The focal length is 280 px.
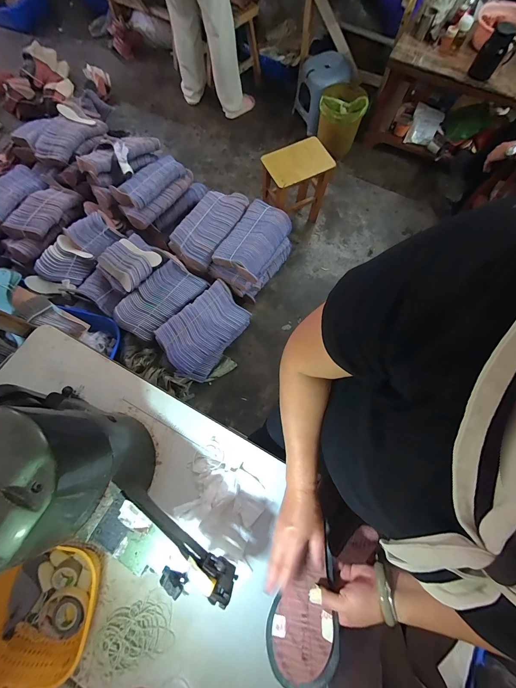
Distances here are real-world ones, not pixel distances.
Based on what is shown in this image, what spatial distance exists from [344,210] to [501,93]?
0.91 metres

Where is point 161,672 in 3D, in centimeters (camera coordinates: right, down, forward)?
(-18.2, 62.0, 52.8)

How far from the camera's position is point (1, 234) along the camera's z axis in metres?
1.44

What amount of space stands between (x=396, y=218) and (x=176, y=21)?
5.727 ft

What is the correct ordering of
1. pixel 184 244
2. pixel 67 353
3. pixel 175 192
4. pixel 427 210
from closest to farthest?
1. pixel 67 353
2. pixel 184 244
3. pixel 175 192
4. pixel 427 210

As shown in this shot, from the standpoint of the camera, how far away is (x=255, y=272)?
1.30 m

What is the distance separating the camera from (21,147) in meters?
1.69

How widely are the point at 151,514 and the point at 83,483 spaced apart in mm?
119

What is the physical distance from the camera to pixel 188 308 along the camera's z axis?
1.25m

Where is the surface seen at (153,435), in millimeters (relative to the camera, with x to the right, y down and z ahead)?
(-247, 216, 655)

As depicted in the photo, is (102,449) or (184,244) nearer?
(102,449)

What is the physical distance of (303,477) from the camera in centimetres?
45.0

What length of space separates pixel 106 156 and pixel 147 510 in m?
1.71

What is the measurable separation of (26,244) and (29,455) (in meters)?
1.60

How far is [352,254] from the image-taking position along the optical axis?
66.38 inches

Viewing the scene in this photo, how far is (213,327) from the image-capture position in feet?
4.15

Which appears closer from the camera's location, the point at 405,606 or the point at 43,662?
the point at 405,606

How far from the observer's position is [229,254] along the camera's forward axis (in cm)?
129.5

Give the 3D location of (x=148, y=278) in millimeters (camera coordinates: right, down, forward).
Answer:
(-518, -309, 1317)

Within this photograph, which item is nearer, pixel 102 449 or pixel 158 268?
pixel 102 449

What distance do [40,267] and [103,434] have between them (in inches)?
50.82

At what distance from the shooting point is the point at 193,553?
435 millimetres

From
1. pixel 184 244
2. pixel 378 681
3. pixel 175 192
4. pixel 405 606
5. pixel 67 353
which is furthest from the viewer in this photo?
pixel 175 192
